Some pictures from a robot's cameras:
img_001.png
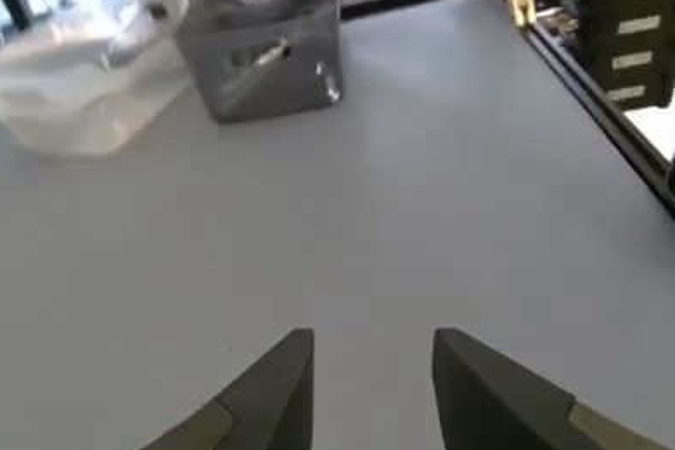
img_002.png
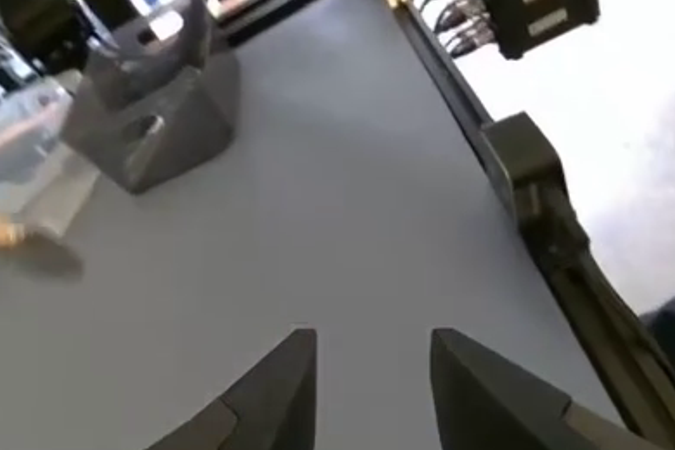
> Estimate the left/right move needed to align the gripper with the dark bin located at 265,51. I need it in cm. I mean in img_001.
Left 5.7 cm.
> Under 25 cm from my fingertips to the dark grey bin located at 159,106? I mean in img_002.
Nope.
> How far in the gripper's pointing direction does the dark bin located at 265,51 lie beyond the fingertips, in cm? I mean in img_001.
39.5 cm.
